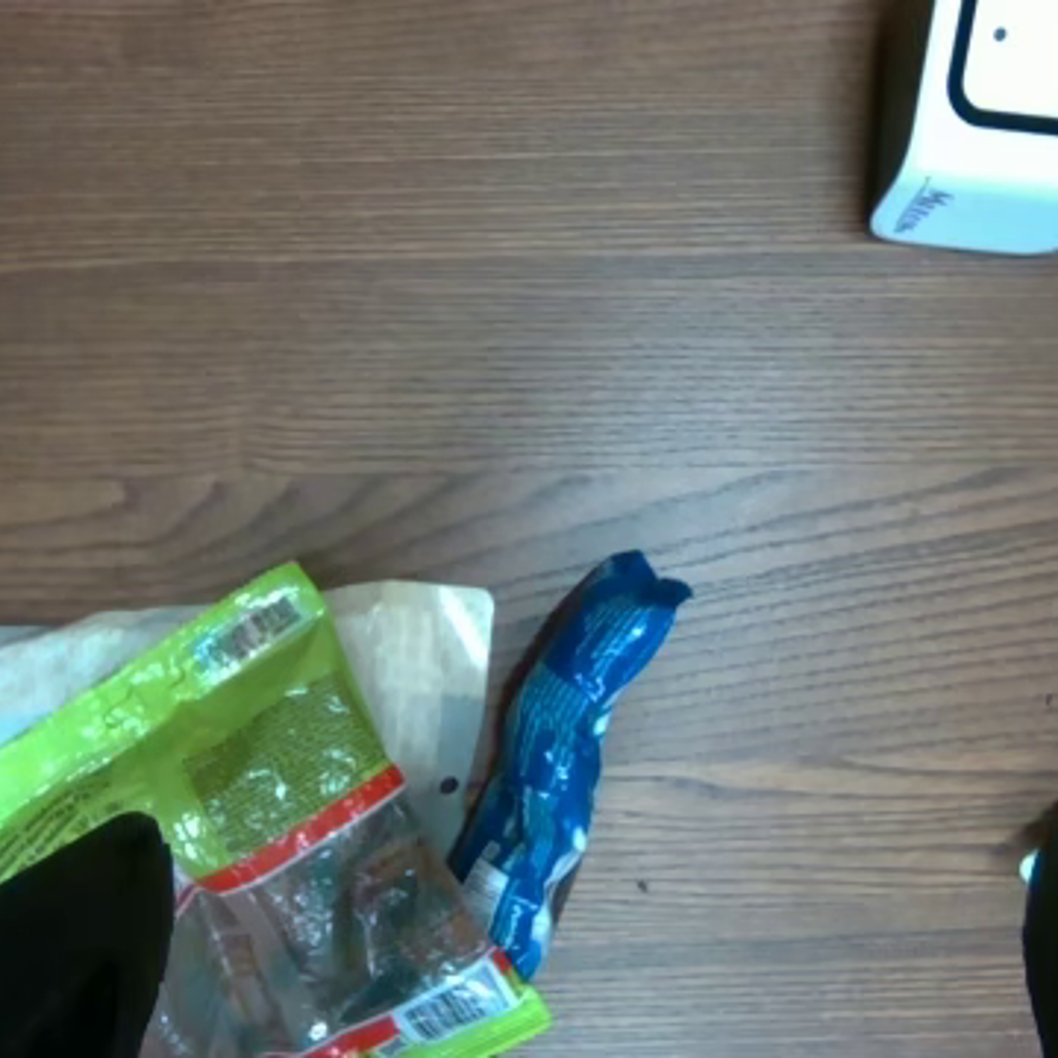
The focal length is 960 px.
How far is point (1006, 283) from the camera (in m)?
0.413
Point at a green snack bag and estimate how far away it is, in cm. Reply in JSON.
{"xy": [230, 809], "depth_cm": 31.0}
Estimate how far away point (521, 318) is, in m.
0.400
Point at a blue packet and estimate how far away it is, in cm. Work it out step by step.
Location: (568, 750)
Edges: (486, 923), (636, 549)
Span in pixels = √((636 - 486)² + (923 - 549)²) = 403 px
Actual span ≈ 15.1 cm
Distance from the camera = focal length · actual span / span in pixels = 960 · 15.1 / 403 = 36.0 cm
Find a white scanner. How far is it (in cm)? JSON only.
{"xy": [1024, 119], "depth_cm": 34.8}
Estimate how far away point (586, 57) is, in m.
0.408
